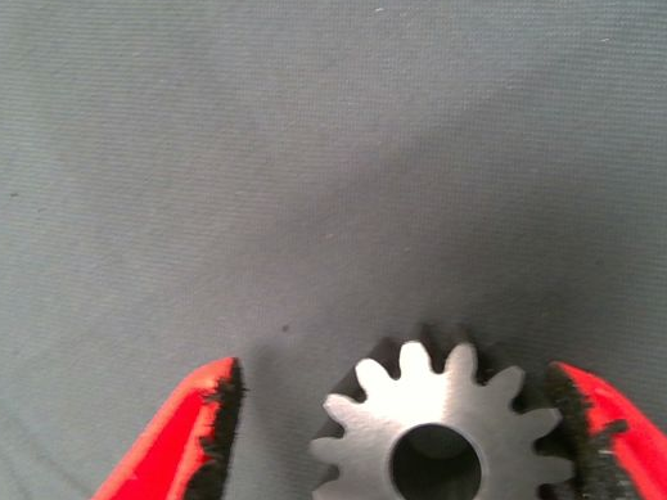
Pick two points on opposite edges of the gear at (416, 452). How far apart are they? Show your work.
Physical size: about 3.8 cm
Opposite edges: (312, 452), (535, 452)
Size in the image = 535 - 312 = 223 px
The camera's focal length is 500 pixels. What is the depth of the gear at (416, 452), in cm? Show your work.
Depth = focal length * physical size / size in the image = 500 * 3.8 / 223 = 8.5 cm
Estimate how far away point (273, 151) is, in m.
0.11
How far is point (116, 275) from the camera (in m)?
0.12
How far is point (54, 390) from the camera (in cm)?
12.0
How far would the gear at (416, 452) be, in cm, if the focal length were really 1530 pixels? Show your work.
Depth = focal length * physical size / size in the image = 1530 * 3.8 / 223 = 26.1 cm
